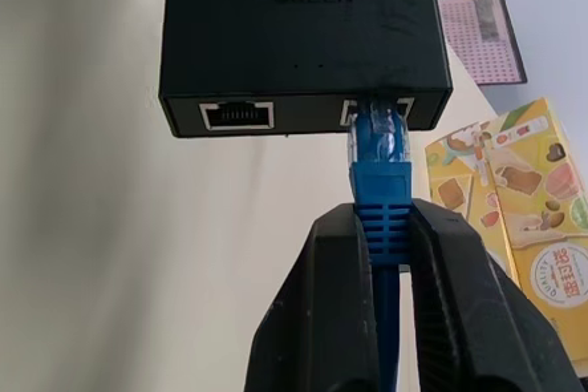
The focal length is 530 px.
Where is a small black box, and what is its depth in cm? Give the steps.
Position in the image: (263, 59)
Edges: (165, 27), (440, 27)
Apparent size = 440 - 165 = 275 px
Actual size ≈ 5.9 cm
Depth = focal length × actual size / apparent size = 530 × 5.9 / 275 = 11.4 cm
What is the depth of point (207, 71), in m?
0.108
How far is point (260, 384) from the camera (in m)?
0.062
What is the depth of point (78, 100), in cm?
20.2
